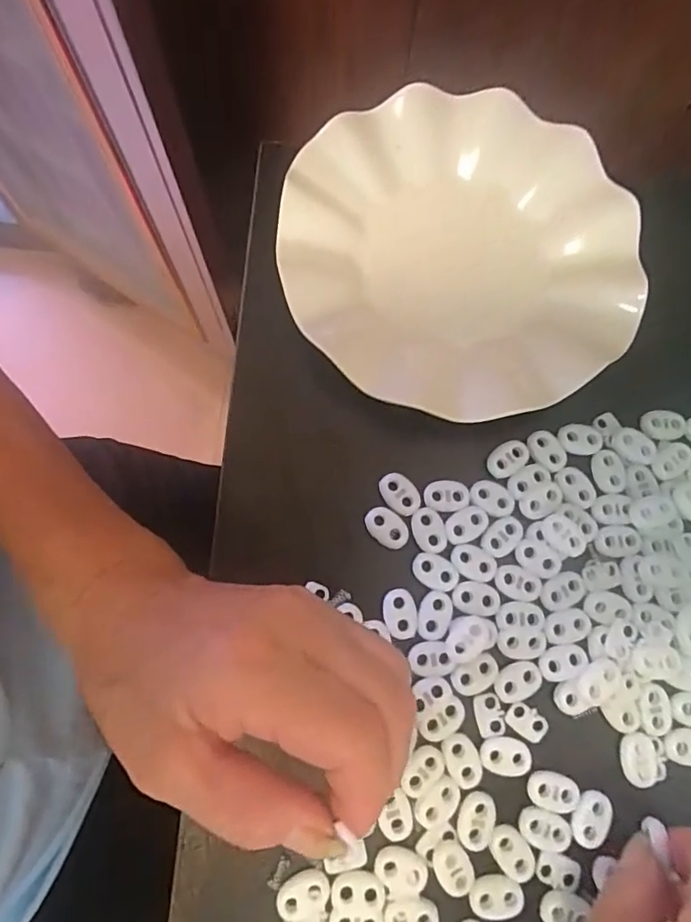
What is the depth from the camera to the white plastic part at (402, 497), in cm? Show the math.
Opposite edges: (382, 478), (415, 511)
Physical span parallel to the image plane ≈ 2.3 cm
Span in pixels = √((415 - 382)² + (511 - 478)²) = 47 px
Focal length ≈ 540 px
Depth = focal length · physical span / span in pixels = 540 · 2.3 / 47 = 26.4 cm
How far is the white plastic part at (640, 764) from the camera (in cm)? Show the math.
Opposite edges: (640, 732), (640, 788)
Physical span parallel to the image plane ≈ 2.5 cm
Span in pixels = 788 - 732 = 56 px
Depth = focal length · physical span / span in pixels = 540 · 2.5 / 56 = 24.1 cm
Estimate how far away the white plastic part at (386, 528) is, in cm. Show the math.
Opposite edges: (370, 510), (404, 545)
Physical span parallel to the image plane ≈ 2.4 cm
Span in pixels = √((404 - 370)² + (545 - 510)²) = 49 px
Depth = focal length · physical span / span in pixels = 540 · 2.4 / 49 = 26.4 cm
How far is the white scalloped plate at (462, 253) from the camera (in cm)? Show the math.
Opposite edges: (276, 253), (639, 253)
Physical span parallel to the image plane ≈ 19.3 cm
Span in pixels = 639 - 276 = 363 px
Depth = focal length · physical span / span in pixels = 540 · 19.3 / 363 = 28.7 cm
